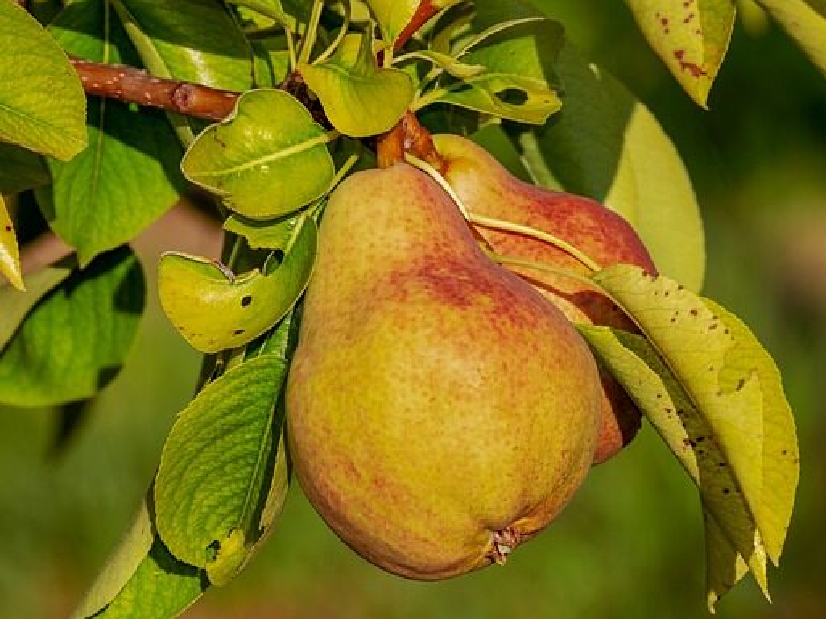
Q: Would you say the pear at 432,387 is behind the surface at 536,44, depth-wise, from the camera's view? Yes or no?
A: No
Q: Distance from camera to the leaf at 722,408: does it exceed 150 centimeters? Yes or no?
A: No
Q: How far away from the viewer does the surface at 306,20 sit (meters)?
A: 0.681 meters
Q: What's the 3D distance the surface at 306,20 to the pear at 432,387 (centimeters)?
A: 13.8 centimeters
